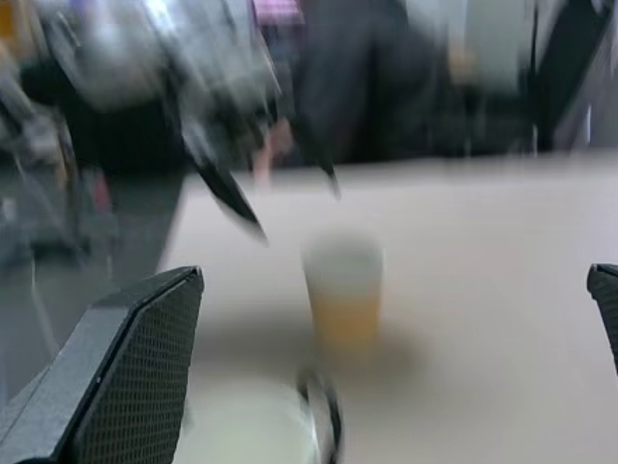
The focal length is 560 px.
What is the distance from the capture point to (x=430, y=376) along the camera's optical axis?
1.397 feet

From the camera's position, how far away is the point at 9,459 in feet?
0.19

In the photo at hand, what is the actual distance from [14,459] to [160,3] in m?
0.39

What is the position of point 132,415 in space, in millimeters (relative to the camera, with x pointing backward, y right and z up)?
(-72, -23, -24)

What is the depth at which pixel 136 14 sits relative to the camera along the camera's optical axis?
15.11 inches

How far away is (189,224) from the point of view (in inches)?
25.85

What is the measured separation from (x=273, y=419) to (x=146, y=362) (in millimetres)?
185

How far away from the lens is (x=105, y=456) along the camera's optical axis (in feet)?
0.21

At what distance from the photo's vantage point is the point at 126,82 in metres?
0.39

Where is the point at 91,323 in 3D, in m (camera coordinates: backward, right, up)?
(-0.076, -0.029, -0.012)

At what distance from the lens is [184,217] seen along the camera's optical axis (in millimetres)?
670

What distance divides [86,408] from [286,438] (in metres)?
0.19

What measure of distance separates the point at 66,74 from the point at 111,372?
37.6 centimetres

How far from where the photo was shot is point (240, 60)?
1.301ft

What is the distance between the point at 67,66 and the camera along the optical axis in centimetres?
38.7

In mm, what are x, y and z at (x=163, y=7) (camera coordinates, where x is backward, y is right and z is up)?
(-389, -102, 157)
